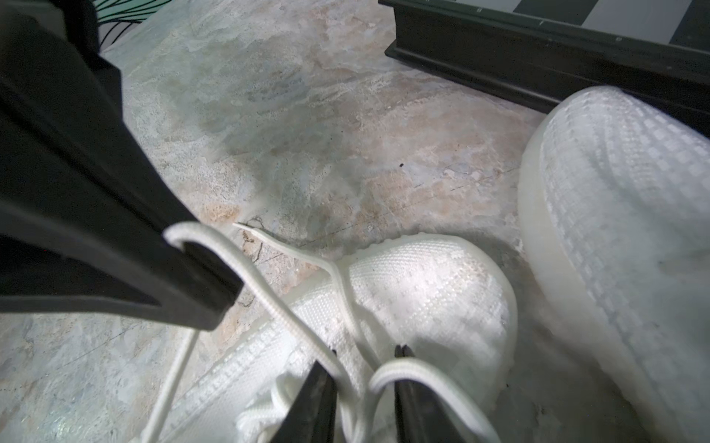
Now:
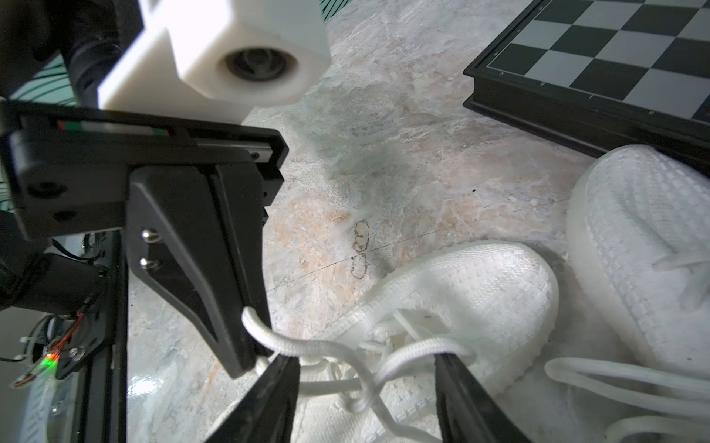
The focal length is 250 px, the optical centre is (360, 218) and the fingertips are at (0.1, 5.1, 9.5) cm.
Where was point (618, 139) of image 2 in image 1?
[575, 84]
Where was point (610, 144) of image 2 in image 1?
[564, 93]
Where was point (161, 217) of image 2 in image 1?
out of view
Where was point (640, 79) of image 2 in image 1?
out of view
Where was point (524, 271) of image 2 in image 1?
[467, 286]
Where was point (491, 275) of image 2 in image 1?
[422, 294]
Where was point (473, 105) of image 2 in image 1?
[397, 53]
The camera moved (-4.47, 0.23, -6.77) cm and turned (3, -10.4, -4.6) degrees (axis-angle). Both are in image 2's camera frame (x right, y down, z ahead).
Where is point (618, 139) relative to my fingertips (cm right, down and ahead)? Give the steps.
Same point in image 1: (575, 84)
Lens distortion: small
Without the rotation = (575, 84) rotated by (-3, 10.4, 4.6) degrees = (674, 97)
Disparity in x = 674 - 618 = 56 px
Pixels from centre = 674 - 360 = 314 px
Depth = (focal length * move right - pixels from centre * move ahead) / disparity = (250 * (-4.47) - 314 * (-6.77)) / 56 = (-1117.5 - (-2125.78)) / 56 = 1008.28 / 56 = 18.0 cm
Right of the camera: about 18.7 cm
Down from the camera: about -5.4 cm
Offset = (right, down, depth) - fingertips = (18.7, -5.4, 18.0) - (0.1, 5.1, 9.5) = (18.6, -10.5, 8.5) cm
Between the fingers? no
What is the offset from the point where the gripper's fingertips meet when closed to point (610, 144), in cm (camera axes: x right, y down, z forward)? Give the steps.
Same point in image 1: (564, 93)
Lens distortion: small
Without the rotation = (564, 93) rotated by (-3, 10.4, 4.6) degrees = (658, 108)
Disparity in x = 658 - 610 = 48 px
Pixels from centre = 658 - 360 = 298 px
Depth = (focal length * move right - pixels from centre * move ahead) / disparity = (250 * (-4.47) - 298 * (-6.77)) / 48 = (-1117.5 - (-2017.46)) / 48 = 899.96 / 48 = 18.7 cm
Right of the camera: about 18.8 cm
Down from the camera: about -5.2 cm
Offset = (right, down, depth) - fingertips = (18.8, -5.2, 18.7) - (0.1, 5.1, 9.5) = (18.7, -10.3, 9.2) cm
Between the fingers? no
